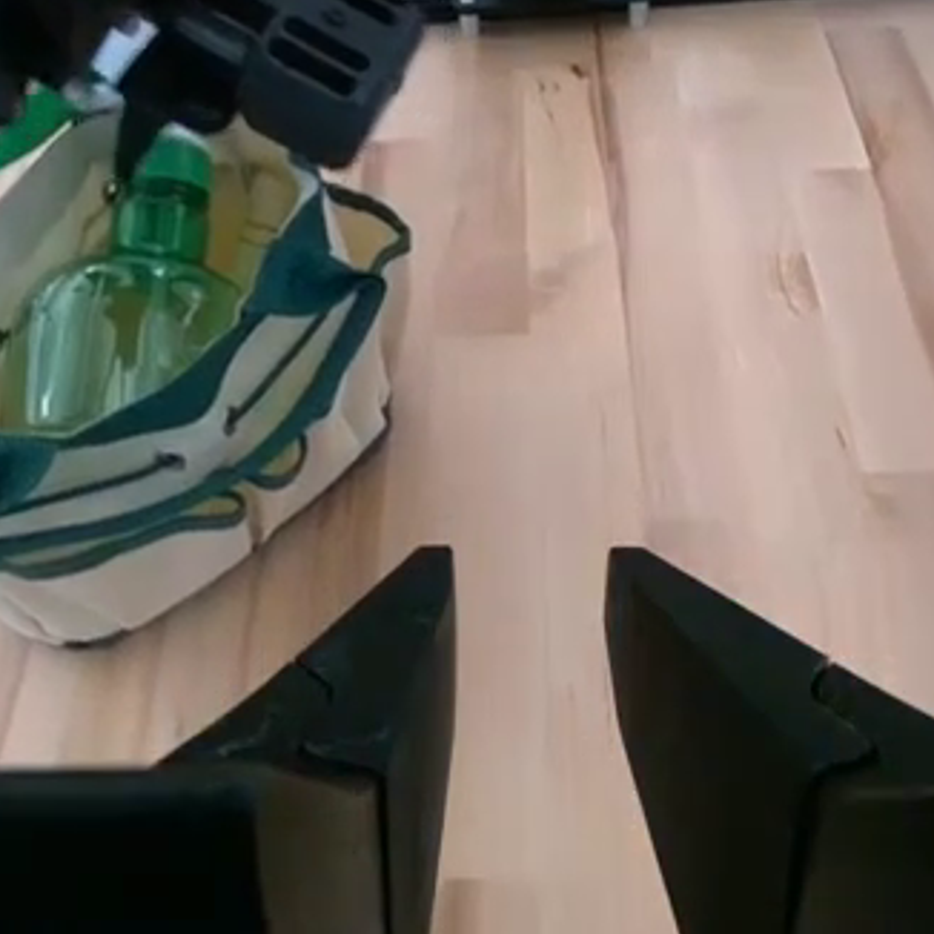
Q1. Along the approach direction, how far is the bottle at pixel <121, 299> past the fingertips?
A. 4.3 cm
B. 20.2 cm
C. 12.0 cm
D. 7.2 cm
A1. B

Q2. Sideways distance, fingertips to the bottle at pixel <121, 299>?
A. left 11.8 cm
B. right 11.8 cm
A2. A

